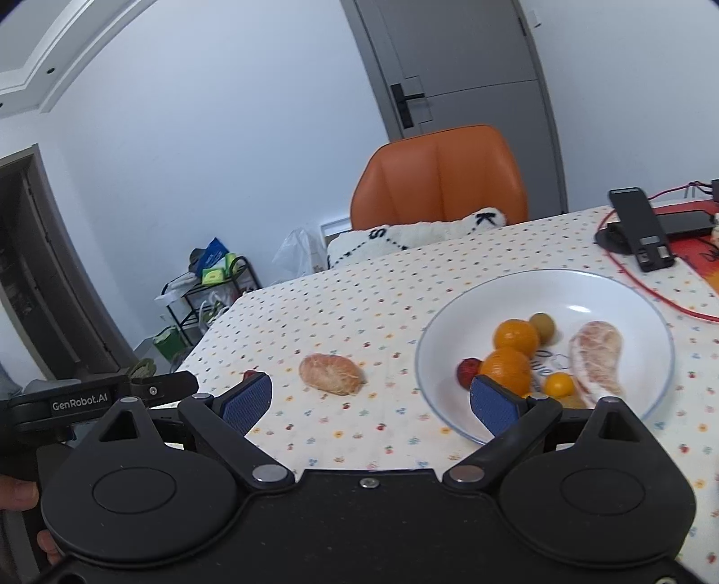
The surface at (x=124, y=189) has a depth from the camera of 1.8 metres.
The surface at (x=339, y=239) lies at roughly 0.9 metres from the camera.
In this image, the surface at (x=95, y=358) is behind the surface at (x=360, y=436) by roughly 2.0 metres.
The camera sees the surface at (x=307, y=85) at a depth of 1.4 metres.
